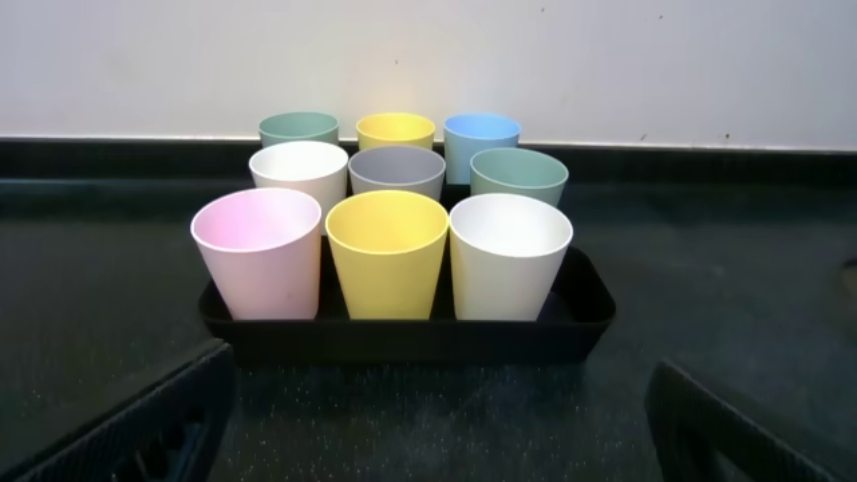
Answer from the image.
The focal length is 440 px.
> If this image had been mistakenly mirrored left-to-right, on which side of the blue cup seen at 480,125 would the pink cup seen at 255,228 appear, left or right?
right
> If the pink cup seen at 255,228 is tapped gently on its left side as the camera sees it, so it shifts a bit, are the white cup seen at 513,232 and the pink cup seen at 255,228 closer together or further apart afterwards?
closer together
